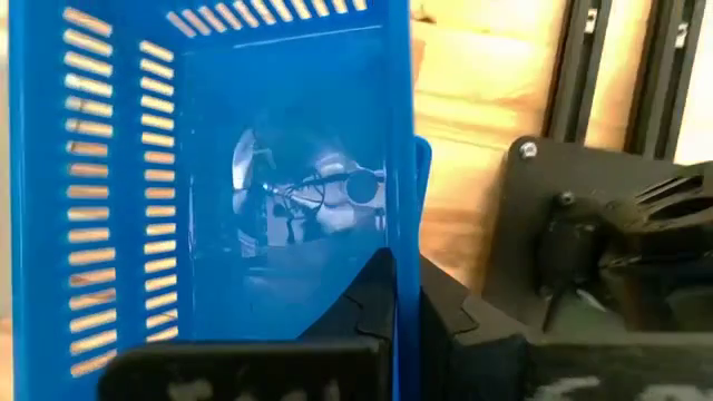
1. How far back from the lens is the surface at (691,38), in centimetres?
approx. 23.0cm
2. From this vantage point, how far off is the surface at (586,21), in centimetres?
approx. 23.3cm
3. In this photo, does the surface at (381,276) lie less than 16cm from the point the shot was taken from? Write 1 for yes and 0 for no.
1
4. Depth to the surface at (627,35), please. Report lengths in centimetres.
approx. 23.9cm
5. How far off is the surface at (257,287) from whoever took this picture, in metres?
approx. 0.186m
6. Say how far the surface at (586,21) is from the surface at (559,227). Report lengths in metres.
approx. 0.142m
